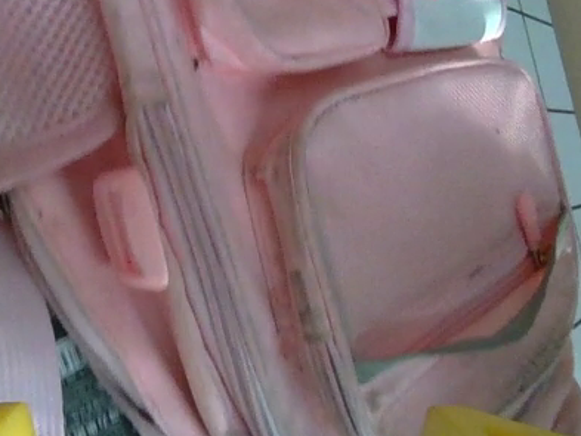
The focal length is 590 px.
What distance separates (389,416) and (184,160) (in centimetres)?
11.4

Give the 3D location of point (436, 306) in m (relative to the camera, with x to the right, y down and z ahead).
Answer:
(0.059, 0.036, 0.248)

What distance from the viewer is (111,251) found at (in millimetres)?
167

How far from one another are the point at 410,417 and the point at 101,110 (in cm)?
15.0

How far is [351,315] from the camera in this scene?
0.20 metres

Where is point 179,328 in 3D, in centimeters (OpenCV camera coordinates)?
(-3.3, 3.3, 17.1)

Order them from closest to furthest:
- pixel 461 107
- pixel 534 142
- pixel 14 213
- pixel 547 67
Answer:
pixel 14 213
pixel 461 107
pixel 534 142
pixel 547 67

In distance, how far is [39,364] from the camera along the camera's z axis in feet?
0.51

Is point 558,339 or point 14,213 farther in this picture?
point 558,339

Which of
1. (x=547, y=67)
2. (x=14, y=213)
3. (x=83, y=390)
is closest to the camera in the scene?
(x=14, y=213)

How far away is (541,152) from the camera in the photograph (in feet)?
1.13

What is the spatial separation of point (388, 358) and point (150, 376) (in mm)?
83

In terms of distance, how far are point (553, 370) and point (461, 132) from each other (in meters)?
0.12

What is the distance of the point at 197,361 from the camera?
0.568ft

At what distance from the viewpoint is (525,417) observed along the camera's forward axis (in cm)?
26.8

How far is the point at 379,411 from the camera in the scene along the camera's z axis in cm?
20.3

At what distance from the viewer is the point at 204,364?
174mm

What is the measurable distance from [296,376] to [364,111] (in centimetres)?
10.0

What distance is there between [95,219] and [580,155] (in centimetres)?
62.2

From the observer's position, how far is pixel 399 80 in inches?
9.74

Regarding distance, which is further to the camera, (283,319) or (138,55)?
(283,319)

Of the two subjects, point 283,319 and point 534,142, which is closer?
point 283,319

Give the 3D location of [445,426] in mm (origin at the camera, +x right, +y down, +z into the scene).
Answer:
(23, 31, 90)
